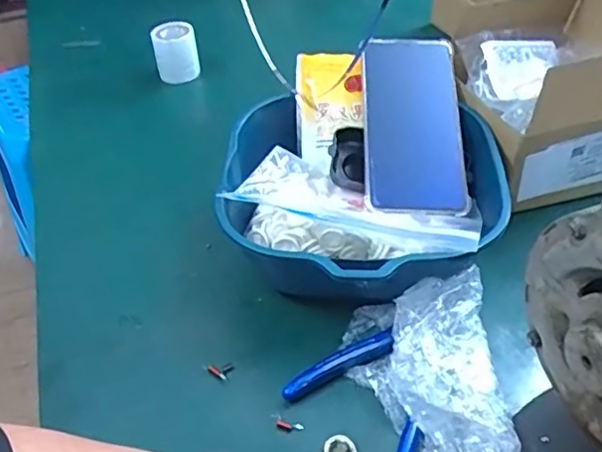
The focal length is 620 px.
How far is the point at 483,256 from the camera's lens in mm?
445

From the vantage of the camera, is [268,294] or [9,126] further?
[9,126]

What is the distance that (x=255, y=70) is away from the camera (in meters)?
0.65

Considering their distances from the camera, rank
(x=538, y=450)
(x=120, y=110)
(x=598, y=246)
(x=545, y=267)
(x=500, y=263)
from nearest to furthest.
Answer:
(x=598, y=246) < (x=545, y=267) < (x=538, y=450) < (x=500, y=263) < (x=120, y=110)

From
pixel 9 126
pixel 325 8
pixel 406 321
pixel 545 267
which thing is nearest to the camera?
pixel 545 267

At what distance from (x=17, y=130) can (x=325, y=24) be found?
0.69 meters

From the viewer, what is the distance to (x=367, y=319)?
0.44 metres

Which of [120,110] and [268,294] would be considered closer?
[268,294]

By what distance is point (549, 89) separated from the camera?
44.4cm

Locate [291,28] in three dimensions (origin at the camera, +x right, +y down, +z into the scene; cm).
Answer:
(-1.4, -27.6, 86.7)

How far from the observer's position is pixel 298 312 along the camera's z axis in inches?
17.95

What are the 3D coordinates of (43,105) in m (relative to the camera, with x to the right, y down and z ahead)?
(-0.336, -0.157, 0.790)

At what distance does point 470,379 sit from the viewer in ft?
1.25

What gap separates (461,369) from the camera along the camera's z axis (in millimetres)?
386

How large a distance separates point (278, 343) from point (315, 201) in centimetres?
11.9

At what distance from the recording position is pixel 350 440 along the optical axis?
37.2 centimetres

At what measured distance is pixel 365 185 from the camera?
0.48 metres

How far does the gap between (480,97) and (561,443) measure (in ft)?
0.89

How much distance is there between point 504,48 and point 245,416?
36.3cm

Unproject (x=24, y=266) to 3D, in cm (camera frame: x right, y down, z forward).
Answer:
(-69.2, 10.2, 151.4)

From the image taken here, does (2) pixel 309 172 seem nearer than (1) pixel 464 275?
No

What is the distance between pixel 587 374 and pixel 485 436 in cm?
8.4

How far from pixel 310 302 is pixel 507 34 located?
0.28m
